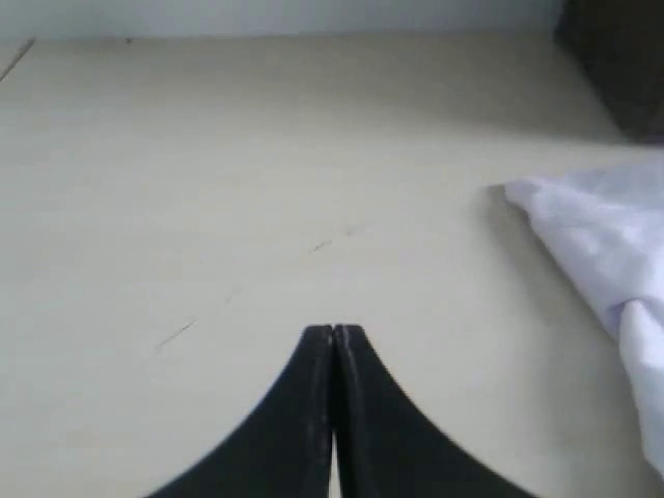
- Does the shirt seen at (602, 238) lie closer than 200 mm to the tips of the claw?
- Nope.
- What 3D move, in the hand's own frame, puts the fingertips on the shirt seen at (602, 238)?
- Right: 173 mm, down: 51 mm, forward: 206 mm.
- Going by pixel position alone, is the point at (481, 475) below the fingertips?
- Yep.
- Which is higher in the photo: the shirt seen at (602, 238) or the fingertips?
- The shirt seen at (602, 238).
